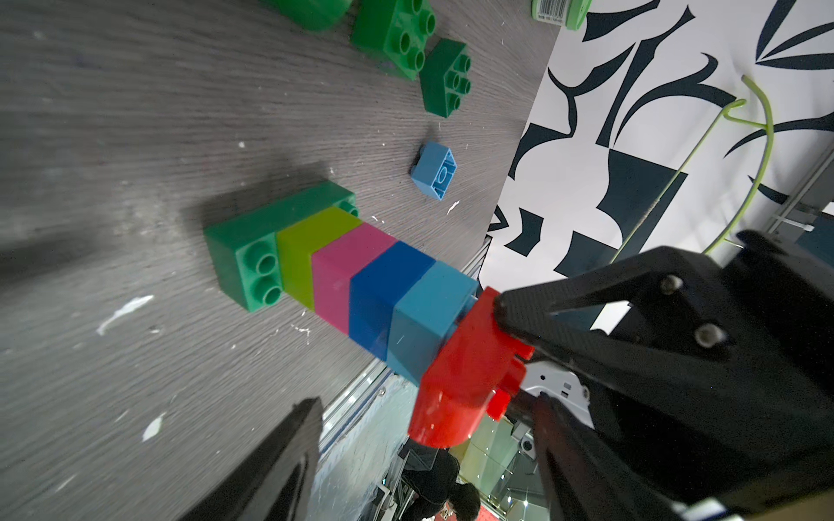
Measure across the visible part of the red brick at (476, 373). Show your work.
Actual size: about 4.2 cm
Endpoints: (427, 446), (505, 332)
Apparent size = sqrt((505 - 427)^2 + (446 - 332)^2) = 138 px
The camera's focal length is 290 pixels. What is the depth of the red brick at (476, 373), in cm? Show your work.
Distance = focal length * actual size / apparent size = 290 * 4.2 / 138 = 8.8 cm
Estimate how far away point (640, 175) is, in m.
0.561
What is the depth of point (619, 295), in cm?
11.3
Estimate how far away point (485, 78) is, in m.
0.294
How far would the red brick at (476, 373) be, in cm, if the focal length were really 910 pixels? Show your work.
Distance = focal length * actual size / apparent size = 910 * 4.2 / 138 = 27.7 cm
